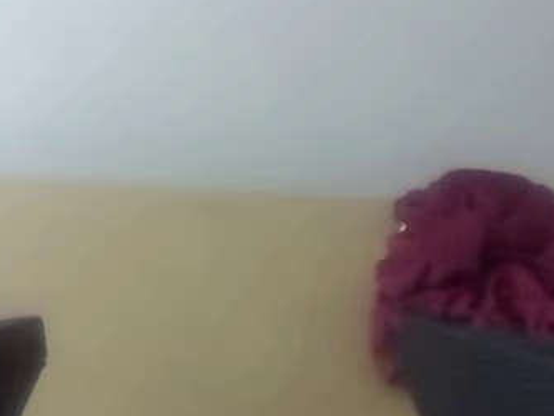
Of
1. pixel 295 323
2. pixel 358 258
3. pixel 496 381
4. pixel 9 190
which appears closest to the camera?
pixel 496 381

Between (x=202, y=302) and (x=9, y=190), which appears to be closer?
(x=202, y=302)

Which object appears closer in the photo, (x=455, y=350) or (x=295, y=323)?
(x=455, y=350)

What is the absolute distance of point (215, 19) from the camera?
62.9cm

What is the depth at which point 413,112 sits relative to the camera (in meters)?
0.673

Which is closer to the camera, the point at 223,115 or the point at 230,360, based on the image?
the point at 230,360

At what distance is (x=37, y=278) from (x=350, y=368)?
0.802 ft

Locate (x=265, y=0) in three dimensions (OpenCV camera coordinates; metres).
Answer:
(-0.011, -0.235, 0.619)

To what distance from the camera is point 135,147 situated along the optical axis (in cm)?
69.2

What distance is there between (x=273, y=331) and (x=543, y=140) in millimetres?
495

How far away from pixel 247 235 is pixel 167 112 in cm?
24.6

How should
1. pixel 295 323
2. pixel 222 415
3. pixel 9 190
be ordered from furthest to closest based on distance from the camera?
pixel 9 190 > pixel 295 323 > pixel 222 415

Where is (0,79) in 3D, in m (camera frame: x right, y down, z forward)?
(-0.349, -0.164, 0.654)

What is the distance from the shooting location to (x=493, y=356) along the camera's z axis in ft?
0.261

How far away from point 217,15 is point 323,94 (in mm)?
154

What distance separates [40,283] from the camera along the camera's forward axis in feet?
1.339

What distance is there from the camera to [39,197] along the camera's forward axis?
21.66 inches

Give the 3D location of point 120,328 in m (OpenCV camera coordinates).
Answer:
(-0.104, 0.081, 0.367)

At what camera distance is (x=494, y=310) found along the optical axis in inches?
13.31

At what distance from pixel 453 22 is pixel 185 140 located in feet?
1.161

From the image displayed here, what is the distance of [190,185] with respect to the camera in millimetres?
712

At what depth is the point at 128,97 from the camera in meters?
0.666

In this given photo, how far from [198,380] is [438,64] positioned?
1.584 feet
